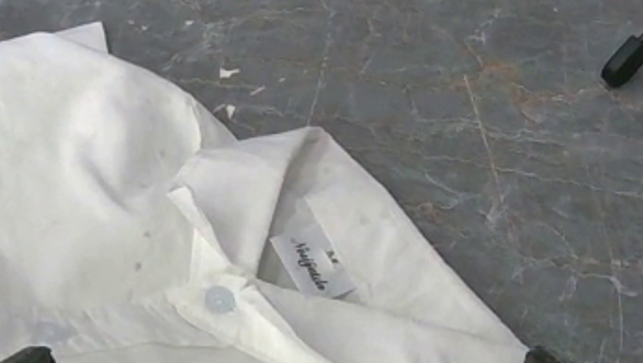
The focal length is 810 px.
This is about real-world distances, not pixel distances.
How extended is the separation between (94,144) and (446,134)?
0.16m

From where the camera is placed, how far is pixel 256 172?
34.2 cm

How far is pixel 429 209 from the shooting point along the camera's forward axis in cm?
35.8

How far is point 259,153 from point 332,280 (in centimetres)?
6.5

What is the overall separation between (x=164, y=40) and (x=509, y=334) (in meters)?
0.25

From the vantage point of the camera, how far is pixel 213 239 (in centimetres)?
32.7

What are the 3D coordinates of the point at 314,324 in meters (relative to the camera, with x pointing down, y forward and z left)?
(0.056, 0.308, 0.003)

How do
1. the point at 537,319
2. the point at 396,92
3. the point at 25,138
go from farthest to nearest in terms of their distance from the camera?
the point at 396,92 → the point at 25,138 → the point at 537,319

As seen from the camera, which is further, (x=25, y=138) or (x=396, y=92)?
(x=396, y=92)

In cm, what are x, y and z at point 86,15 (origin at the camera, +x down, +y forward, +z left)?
(-9.4, 47.2, 13.5)

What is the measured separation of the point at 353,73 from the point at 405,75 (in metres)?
0.03

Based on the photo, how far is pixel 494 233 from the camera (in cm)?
34.6

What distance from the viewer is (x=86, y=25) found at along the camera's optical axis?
0.47 meters

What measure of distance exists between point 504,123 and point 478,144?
0.02 metres

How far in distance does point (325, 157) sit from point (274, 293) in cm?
8.0

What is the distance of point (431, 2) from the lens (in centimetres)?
42.5

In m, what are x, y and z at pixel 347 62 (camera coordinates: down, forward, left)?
(-0.059, 0.414, -0.013)

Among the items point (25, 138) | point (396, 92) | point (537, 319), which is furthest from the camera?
point (396, 92)

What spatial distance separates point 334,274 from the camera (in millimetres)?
332

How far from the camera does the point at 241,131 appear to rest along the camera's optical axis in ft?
1.32

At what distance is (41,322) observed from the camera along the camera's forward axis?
0.919 feet
